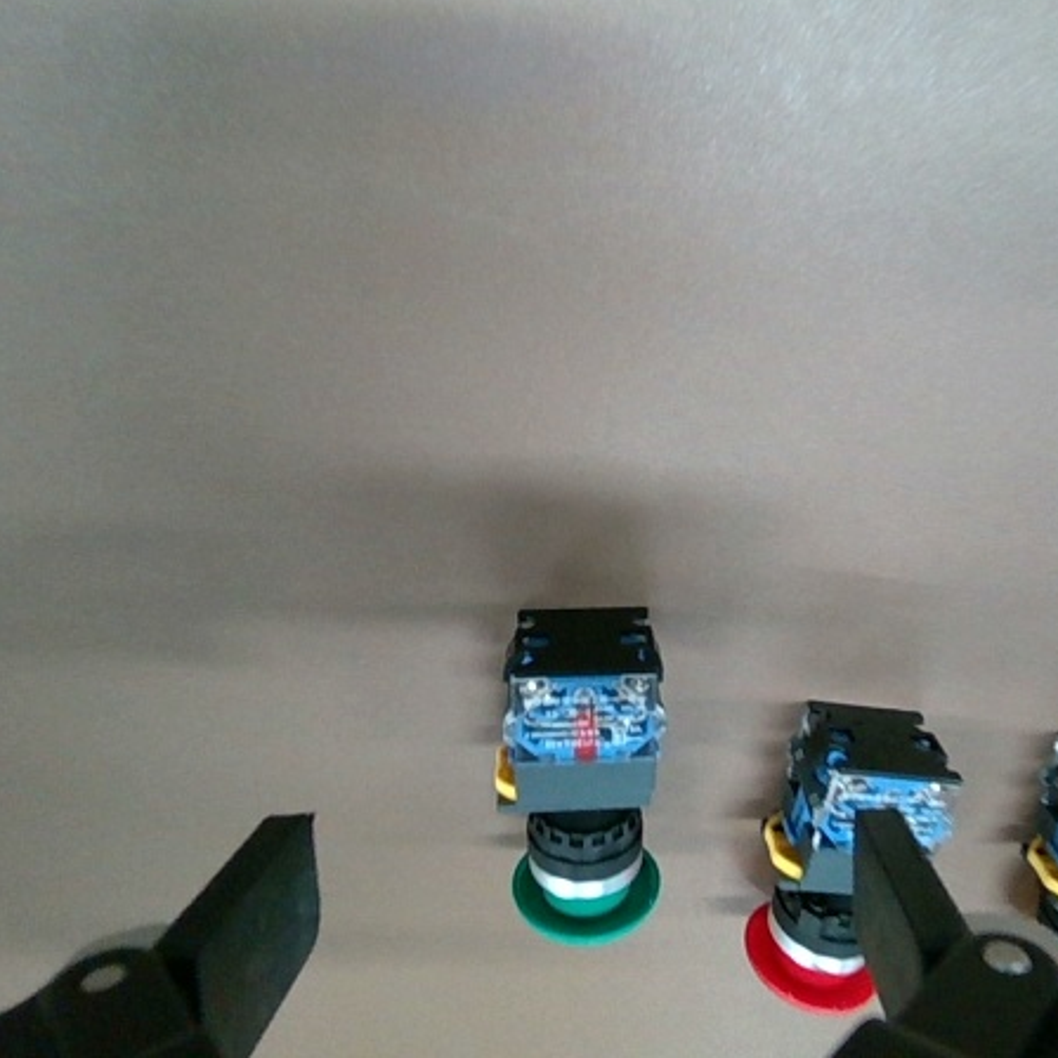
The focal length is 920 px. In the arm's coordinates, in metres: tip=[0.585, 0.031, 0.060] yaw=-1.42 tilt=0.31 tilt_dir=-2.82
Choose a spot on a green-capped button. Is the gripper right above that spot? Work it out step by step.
Green-capped button: at (584, 797)
Spot straight below the gripper: (583, 691)
Gap right in the picture ≈ 0.000 m
Gap up in the picture ≈ -0.028 m
Picture right, in the arm's axes = (cos(yaw), sin(yaw)) = (cos(-1.42), sin(-1.42)) = (0.150, -0.989)
Picture up, in the arm's axes = (-sin(yaw), cos(yaw)) = (0.989, 0.150)
Move = gap right × picture right + gap up × picture up = 0.000 × (0.150, -0.989) + (-0.028) × (0.989, 0.150) = (-0.028, -0.004) m
Target = tip + move = (0.585, 0.031) + (-0.028, -0.004) = (0.557, 0.027) m
Distance to move = √((-0.028)² + (-0.004)²) = 0.028 m
Lined up (within 0.02 m)? 0.028 ≥ 0.02, so no
